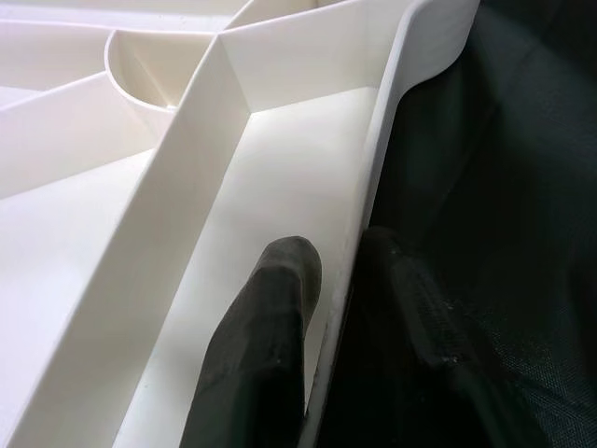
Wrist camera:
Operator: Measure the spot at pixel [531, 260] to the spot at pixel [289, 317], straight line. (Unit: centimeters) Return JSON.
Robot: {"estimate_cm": 8}
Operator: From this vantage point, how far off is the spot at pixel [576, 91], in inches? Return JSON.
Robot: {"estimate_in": 5}
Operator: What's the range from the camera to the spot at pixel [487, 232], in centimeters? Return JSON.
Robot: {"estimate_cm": 11}
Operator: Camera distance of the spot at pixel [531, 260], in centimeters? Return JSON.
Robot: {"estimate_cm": 10}
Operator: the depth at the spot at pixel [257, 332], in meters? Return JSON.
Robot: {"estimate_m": 0.06}
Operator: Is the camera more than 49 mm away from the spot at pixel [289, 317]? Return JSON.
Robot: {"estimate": true}
